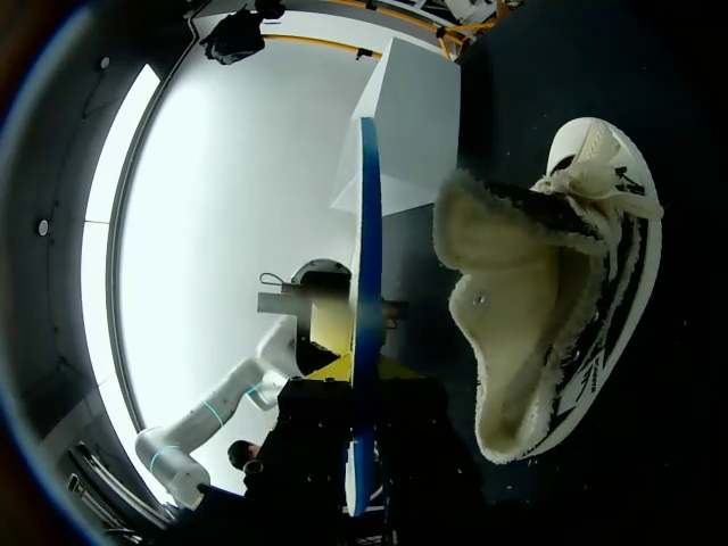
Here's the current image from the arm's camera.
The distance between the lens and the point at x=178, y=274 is 128 centimetres.
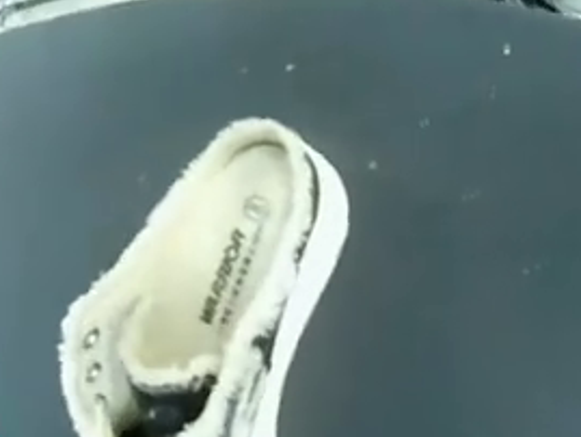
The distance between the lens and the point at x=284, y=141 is 20 centimetres.
